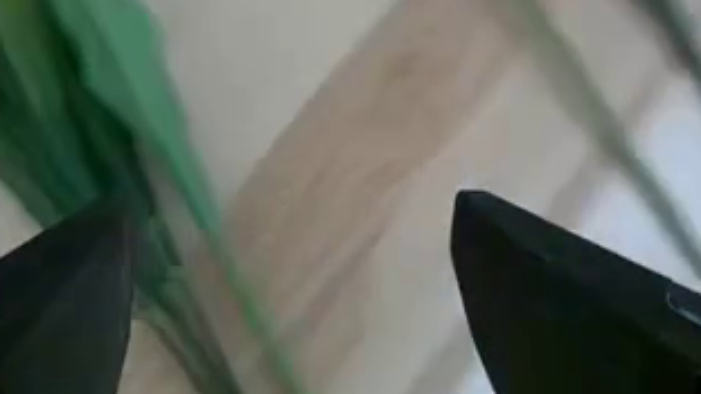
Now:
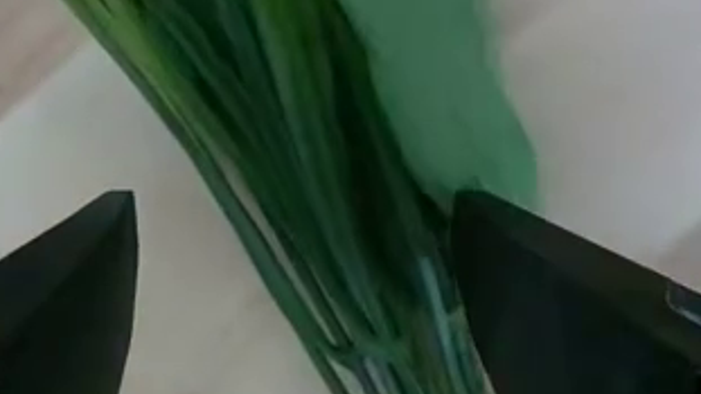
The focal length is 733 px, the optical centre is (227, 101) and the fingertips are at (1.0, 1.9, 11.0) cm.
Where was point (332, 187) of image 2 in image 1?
[76, 160]
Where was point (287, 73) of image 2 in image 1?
[38, 96]
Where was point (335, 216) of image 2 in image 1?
[81, 177]
